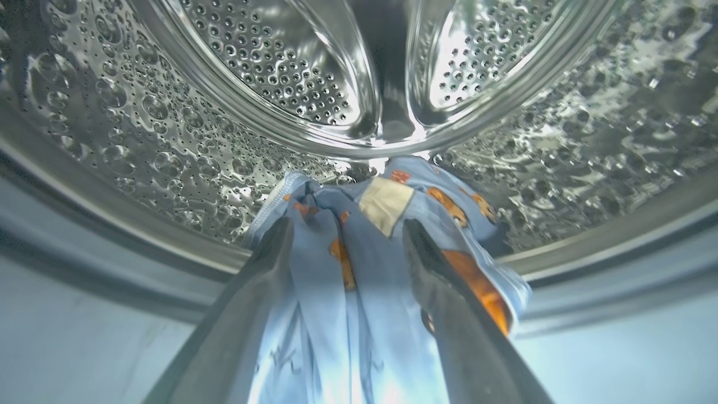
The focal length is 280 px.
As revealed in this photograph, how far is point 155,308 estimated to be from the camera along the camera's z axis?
0.428ft

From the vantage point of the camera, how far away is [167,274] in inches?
5.48

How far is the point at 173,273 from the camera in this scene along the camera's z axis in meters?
0.141
